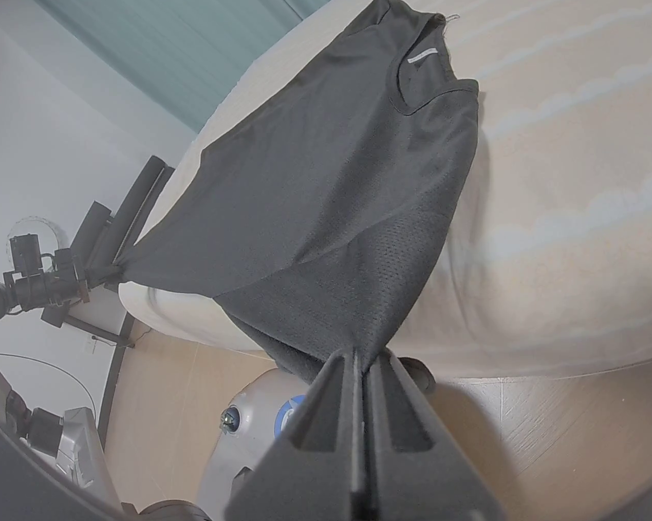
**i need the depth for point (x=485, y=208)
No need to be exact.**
0.12 metres

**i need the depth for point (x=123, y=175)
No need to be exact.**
2.01 metres

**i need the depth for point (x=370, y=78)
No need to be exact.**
0.24 metres

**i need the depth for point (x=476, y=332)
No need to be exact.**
0.14 metres

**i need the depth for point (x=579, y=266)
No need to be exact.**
0.09 metres

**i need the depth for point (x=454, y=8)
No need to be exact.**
0.22 metres

